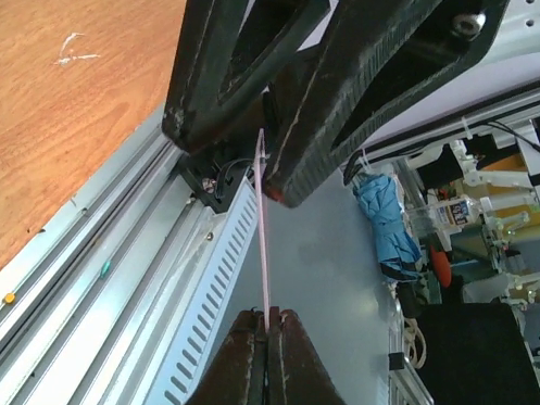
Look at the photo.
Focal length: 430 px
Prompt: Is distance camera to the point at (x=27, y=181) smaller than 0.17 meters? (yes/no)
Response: no

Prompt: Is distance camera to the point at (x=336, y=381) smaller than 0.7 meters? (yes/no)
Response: yes

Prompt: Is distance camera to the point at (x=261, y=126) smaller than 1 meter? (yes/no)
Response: yes

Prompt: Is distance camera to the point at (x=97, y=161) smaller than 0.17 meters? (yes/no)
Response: no

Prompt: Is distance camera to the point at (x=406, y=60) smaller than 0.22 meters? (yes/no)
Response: yes

